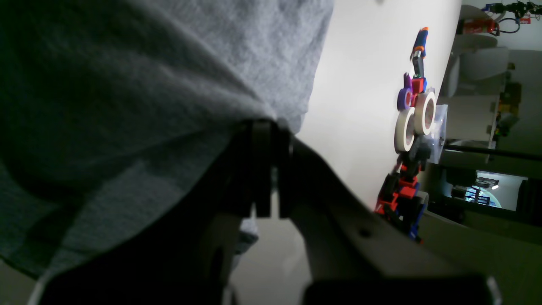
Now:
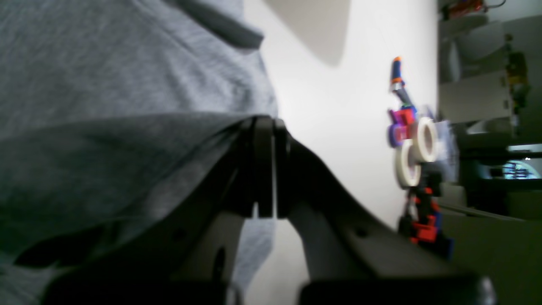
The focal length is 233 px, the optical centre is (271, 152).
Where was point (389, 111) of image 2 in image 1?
[405, 76]
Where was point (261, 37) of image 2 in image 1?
out of view
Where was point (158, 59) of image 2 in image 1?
out of view
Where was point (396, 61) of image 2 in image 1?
[424, 30]
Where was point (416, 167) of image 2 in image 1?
[413, 137]
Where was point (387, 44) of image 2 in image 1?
[418, 14]
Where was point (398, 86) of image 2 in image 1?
[419, 54]
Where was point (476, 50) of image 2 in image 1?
[478, 71]
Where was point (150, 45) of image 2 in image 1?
out of view
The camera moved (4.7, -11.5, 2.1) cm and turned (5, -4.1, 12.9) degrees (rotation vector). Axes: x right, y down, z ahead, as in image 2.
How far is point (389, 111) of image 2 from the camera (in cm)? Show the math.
Same point in image 1: (405, 76)
Lens distortion: small
Without the rotation = (405, 76) rotated by (-5, 4.1, -12.9) degrees = (405, 65)
Shift in y = 65 - 111 = -46 px
Pixels from centre = 65 - 152 = -87 px
Depth = (focal length * move down - pixels from centre * move ahead) / shift = (233 * (-11.5) - (-87) * 2.1) / (-46) = (-2679.5 - (-182.7)) / (-46) = -2496.8 / (-46) = 54.3 cm
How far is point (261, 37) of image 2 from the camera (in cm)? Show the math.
Same point in image 1: out of view, so can't triangulate
Depth ≈ 27.3 cm
